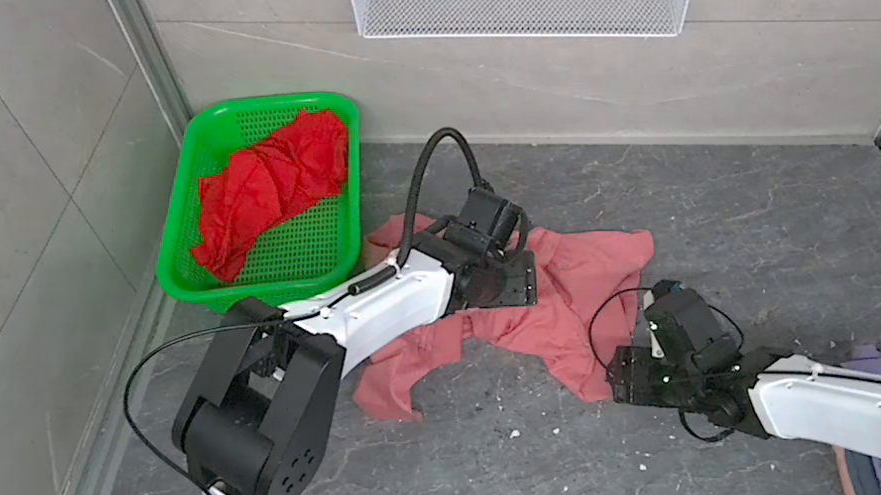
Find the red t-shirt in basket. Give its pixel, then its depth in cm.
(311, 156), 114.7 cm
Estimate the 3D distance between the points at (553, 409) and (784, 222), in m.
0.481
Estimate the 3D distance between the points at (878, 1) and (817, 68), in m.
0.136
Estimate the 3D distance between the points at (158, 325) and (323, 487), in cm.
36.4
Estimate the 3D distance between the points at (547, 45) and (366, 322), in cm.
66.3
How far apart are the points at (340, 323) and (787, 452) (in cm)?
62.6
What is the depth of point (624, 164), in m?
1.207
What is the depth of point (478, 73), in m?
1.160
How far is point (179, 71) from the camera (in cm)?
115.6
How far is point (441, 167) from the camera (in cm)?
119.6
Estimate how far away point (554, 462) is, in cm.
88.9
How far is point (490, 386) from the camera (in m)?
0.954
